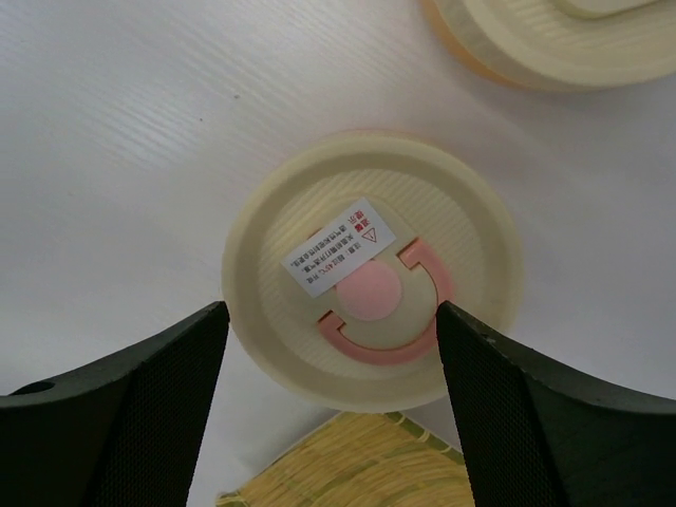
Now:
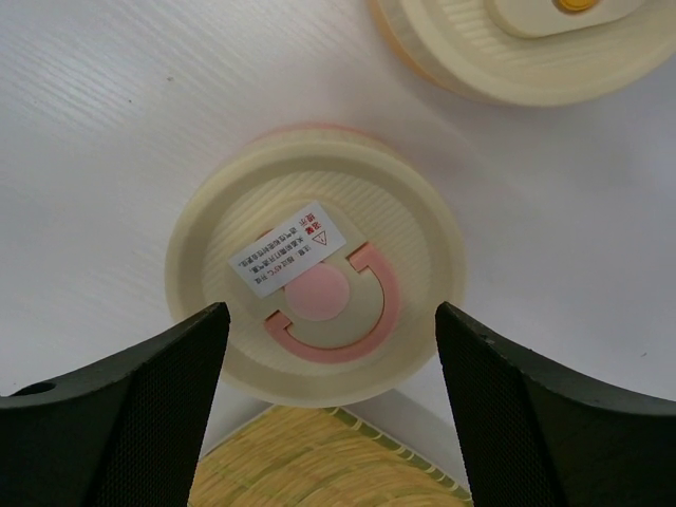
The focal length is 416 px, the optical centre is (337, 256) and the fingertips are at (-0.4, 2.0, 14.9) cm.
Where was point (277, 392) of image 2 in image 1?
[336, 397]
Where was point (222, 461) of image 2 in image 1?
[287, 471]
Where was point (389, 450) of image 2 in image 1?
[458, 465]
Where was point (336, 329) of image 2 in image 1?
[390, 328]
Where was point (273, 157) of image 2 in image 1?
[323, 156]
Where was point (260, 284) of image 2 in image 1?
[312, 284]
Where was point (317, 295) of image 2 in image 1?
[369, 294]
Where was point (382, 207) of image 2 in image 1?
[432, 202]
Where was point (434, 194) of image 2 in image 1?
[488, 186]
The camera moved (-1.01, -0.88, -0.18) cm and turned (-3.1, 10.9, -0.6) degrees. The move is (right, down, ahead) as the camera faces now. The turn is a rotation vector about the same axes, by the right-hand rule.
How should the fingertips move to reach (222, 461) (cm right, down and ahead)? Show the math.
In image 1: (287, 471)
Lens distortion: small
With the camera's turn undone = (287, 471) rotated by (3.1, -10.9, 0.6) degrees = (204, 451)
Disparity in x = 204 − 222 = -18 px
Pixels from centre = 204 − 337 = -133 px
Depth = (focal length × move right − pixels from centre × move ahead) / disparity = (416 × (-1.01) − (-133) × (-0.18)) / (-18) = (-420.16 − 23.94) / (-18) = -444.1 / (-18) = 24.7 cm
Right of the camera = (x − centre x) × depth / focal length = (222 − 337) × 24.7 / 416 = -6.8 cm
Down from the camera = (y − centre y) × depth / focal length = (461 − 256) × 24.7 / 416 = 12.2 cm
From the fingertips = (right, down, depth) − fingertips = (-6.8, 12.2, 24.7) − (-0.4, 2.0, 14.9) = (-6.4, 10.2, 9.8) cm
Between the fingers? no
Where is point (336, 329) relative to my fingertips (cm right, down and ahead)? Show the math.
In image 1: (390, 328)
Lens distortion: small
With the camera's turn undone = (390, 328) rotated by (3.1, -10.9, 0.6) degrees = (310, 305)
Disparity in x = 310 − 336 = -26 px
Pixels from centre = 310 − 337 = -27 px
Depth = (focal length × move right − pixels from centre × move ahead) / disparity = (416 × (-1.01) − (-27) × (-0.18)) / (-26) = (-420.16 − 4.86) / (-26) = -425.02 / (-26) = 16.3 cm
Right of the camera = (x − centre x) × depth / focal length = (336 − 337) × 16.3 / 416 = 0.0 cm
Down from the camera = (y − centre y) × depth / focal length = (329 − 256) × 16.3 / 416 = 2.9 cm
From the fingertips = (right, down, depth) − fingertips = (0.0, 2.9, 16.3) − (-0.4, 2.0, 14.9) = (0.4, 0.9, 1.4) cm
Between the fingers? maybe
